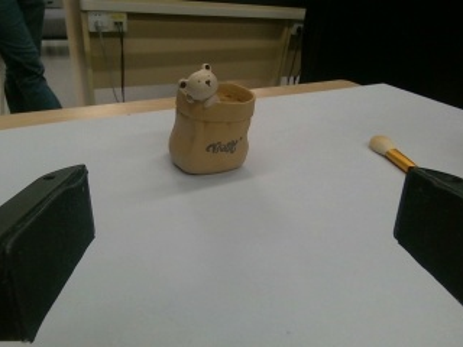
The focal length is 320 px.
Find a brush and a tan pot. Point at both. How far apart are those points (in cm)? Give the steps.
Brush: at (389, 152), depth ~ 38.8 cm
Tan pot: at (211, 133), depth ~ 29.6 cm
Difference in the image plane ~ 22.1 cm
Depth difference = 38.8 - 29.6 = 9.2 cm
Total distance = sqrt(difference in the image plane**2 + depth difference**2) = sqrt(22.1**2 + 9.2**2) = 23.9 cm
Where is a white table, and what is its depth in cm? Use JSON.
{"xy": [230, 239], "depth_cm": 24.8}
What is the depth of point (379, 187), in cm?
33.3
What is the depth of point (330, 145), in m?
0.41
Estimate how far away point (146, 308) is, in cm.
19.1
